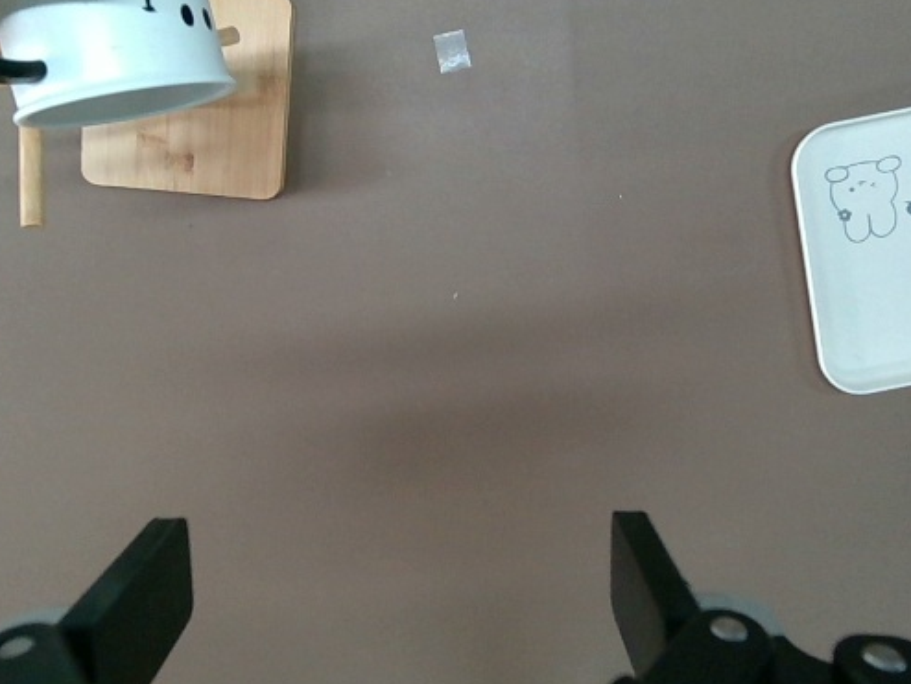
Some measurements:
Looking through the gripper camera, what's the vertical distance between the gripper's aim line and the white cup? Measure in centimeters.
14.6 cm up.
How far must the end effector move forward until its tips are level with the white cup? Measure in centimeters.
12.8 cm.
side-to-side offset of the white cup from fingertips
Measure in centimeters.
12.7 cm to the left.
